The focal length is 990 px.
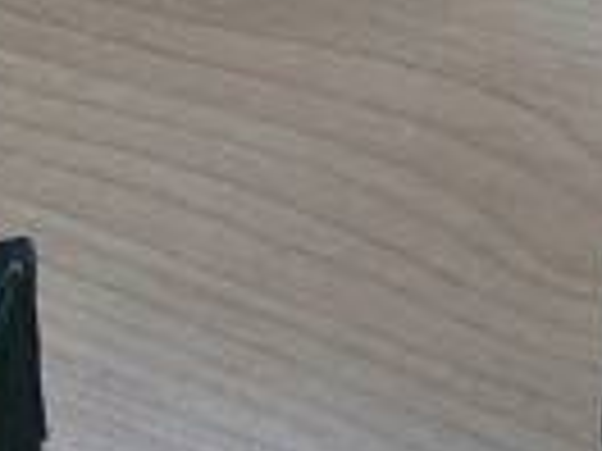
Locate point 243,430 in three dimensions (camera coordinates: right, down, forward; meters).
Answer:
(-0.009, 0.032, 0.152)

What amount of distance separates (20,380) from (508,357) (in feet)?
0.302

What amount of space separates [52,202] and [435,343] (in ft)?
0.247

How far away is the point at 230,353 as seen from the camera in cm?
16.1

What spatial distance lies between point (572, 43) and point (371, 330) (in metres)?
0.080

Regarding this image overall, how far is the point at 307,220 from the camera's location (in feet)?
0.583

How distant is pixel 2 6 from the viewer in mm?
221

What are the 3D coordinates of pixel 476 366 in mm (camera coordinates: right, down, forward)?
(27, 22, 158)

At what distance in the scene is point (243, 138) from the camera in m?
0.191

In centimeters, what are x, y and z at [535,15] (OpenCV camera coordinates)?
(4.8, -4.3, 20.9)

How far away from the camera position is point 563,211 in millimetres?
176

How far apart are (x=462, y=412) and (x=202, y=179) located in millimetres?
65

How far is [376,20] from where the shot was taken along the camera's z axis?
211mm

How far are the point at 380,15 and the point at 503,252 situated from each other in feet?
0.216

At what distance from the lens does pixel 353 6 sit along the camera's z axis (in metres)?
0.214

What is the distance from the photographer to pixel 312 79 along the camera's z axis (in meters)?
0.200

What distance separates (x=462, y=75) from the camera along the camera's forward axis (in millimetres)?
199
